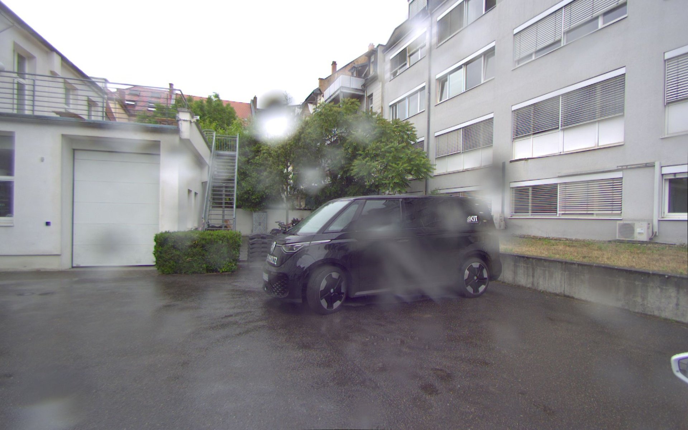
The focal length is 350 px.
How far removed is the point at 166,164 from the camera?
34.2ft

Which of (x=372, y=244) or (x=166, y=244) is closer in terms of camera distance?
(x=372, y=244)

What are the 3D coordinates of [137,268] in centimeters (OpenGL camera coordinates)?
(-600, -141, -1012)

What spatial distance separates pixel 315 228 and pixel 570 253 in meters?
5.54

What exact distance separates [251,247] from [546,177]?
1084cm

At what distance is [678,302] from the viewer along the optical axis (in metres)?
5.14

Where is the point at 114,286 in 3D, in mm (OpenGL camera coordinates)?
(-7022, -1999, -10665)

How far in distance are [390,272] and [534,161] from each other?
10460 mm

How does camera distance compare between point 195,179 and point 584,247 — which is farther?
point 195,179

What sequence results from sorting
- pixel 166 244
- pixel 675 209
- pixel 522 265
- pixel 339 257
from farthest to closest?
pixel 675 209 → pixel 166 244 → pixel 522 265 → pixel 339 257

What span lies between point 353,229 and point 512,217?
11.0m

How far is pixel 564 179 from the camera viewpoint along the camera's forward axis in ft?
41.2

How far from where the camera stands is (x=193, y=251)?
8.85 meters

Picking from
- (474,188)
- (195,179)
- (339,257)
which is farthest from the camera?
(474,188)

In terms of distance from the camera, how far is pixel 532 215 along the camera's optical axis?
13678mm

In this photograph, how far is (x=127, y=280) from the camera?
10.7 meters

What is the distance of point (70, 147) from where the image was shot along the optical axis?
33.9 ft

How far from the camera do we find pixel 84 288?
1047cm

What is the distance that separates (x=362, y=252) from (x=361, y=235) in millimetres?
297

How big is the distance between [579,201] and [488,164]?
4247mm

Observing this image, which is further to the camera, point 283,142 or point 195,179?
point 283,142

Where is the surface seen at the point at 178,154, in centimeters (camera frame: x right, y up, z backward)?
(-526, 190, -1106)

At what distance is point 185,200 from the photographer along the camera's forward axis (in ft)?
43.5
